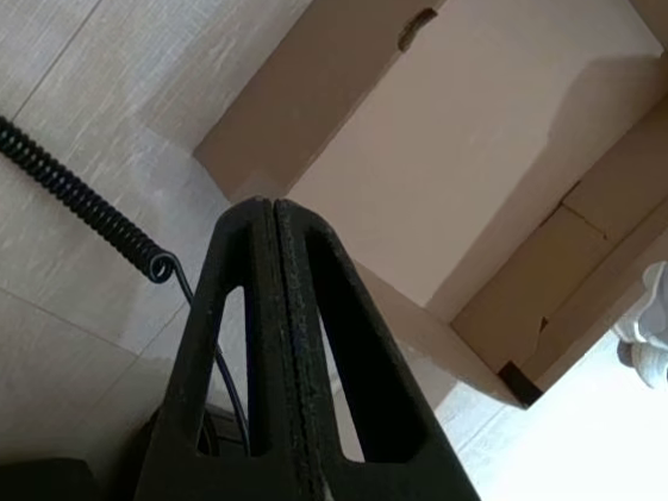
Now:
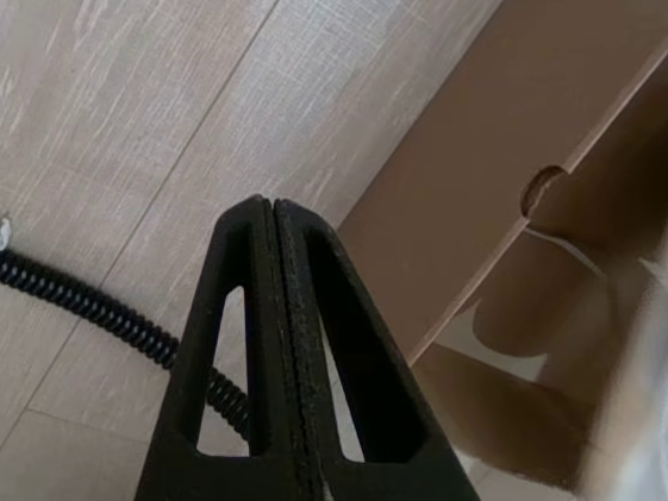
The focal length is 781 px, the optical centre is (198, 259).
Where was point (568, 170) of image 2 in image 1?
[438, 13]
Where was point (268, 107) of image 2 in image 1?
out of view
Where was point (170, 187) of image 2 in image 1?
[88, 30]
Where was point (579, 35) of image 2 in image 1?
out of view
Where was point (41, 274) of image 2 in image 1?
out of view
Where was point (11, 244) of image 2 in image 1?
out of view
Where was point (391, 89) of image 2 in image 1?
out of view
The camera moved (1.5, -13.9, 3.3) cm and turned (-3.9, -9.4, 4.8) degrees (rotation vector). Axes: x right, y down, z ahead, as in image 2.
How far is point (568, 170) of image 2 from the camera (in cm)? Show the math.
Same point in image 1: (438, 13)
Lens distortion: small
Without the rotation = (438, 13) rotated by (3.9, 9.4, -4.8) degrees = (569, -93)
Disparity in y = -93 - 170 = -263 px
Pixels from centre = -93 - 259 = -352 px
Depth = (focal length * move down - pixels from centre * move ahead) / disparity = (781 * (-13.9) - (-352) * 3.3) / (-263) = (-10855.9 - (-1161.6)) / (-263) = -9694.3 / (-263) = 36.9 cm
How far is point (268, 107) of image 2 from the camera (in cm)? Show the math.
Same point in image 1: out of view, so can't triangulate
Depth ~ 45.7 cm
